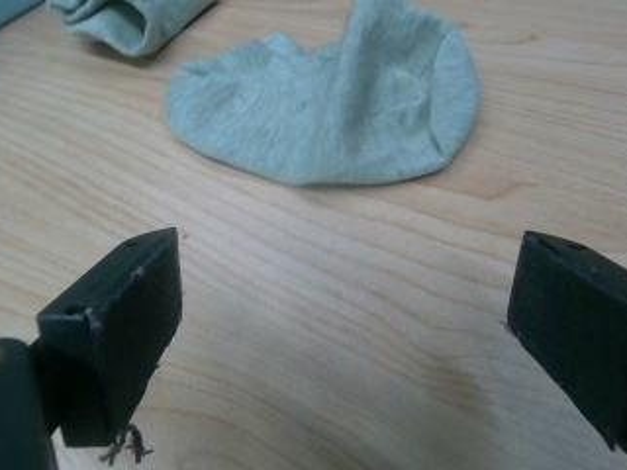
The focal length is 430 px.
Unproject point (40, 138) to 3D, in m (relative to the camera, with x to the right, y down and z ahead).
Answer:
(-0.123, -0.044, 0.188)

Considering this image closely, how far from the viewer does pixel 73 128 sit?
190mm

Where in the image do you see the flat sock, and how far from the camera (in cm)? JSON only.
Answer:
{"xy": [334, 102], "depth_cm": 15.7}

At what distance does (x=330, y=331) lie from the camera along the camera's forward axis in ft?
0.416

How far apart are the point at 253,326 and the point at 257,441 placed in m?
0.032

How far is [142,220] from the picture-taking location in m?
0.156

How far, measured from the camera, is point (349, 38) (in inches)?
6.30

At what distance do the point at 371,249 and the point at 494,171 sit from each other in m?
0.058

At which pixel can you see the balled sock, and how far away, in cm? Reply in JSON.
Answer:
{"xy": [130, 22], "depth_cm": 20.6}

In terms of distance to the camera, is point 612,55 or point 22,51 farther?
point 22,51

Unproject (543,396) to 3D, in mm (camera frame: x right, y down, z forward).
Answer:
(61, 43, 113)

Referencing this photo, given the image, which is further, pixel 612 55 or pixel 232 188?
pixel 612 55

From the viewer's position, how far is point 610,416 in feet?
0.232

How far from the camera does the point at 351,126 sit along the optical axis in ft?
0.515

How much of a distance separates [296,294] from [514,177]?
9.1 cm

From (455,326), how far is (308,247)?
52 mm

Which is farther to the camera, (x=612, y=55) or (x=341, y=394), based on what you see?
(x=612, y=55)

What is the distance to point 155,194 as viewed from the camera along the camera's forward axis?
16.3cm

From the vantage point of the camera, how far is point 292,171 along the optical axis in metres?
0.163
